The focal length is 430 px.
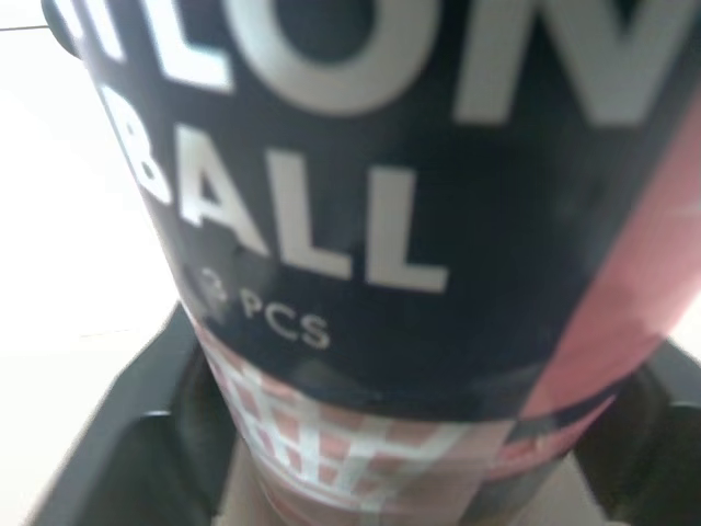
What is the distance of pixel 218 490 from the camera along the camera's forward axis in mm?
66

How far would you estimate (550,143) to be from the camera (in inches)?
1.33

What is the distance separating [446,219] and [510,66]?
13 millimetres

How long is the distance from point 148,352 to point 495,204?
0.052m

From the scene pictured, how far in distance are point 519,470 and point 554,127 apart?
0.046m

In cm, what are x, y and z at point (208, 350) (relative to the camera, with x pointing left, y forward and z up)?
(1.9, 5.7, -1.1)

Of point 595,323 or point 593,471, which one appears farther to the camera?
point 593,471

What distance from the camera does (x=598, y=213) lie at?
3.7cm

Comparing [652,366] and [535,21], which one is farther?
[652,366]

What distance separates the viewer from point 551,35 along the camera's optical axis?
30mm

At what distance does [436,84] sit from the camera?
0.032 m

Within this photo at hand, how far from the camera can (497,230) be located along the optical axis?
38 mm

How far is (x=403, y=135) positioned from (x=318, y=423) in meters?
0.036

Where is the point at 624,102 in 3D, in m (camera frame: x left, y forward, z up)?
(-0.021, 0.033, 0.012)

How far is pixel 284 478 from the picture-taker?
6.3cm

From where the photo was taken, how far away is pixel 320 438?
0.054 m

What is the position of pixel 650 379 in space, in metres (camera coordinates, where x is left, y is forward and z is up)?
(-0.042, 0.060, -0.017)

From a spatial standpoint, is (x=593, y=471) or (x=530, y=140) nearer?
(x=530, y=140)

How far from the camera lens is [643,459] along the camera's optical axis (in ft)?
0.197
